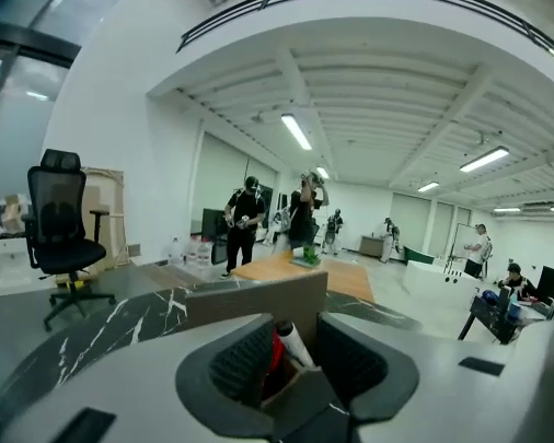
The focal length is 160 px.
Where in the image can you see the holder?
[286,384]

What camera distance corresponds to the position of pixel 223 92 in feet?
7.595

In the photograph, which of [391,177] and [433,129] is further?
[391,177]

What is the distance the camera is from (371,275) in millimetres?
3613

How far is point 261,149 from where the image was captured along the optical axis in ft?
15.352

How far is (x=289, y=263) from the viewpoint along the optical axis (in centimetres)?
163.6

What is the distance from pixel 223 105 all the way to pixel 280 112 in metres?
1.042

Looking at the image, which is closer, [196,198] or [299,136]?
[299,136]

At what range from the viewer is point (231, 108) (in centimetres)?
280.2

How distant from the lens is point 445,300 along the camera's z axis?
2096 mm

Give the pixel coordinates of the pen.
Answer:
(289, 345)

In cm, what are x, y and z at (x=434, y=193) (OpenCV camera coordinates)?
(554.5, -117.1, 436.1)

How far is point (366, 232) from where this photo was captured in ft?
17.876

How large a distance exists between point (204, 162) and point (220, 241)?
1.694 meters

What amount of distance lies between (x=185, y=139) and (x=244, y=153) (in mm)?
1915

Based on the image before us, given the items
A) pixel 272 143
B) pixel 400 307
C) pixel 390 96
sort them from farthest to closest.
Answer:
1. pixel 272 143
2. pixel 400 307
3. pixel 390 96

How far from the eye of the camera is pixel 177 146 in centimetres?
264.4

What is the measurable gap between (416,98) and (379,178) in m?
3.945

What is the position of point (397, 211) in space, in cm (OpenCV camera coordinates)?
(438.4, -44.2, 509.1)
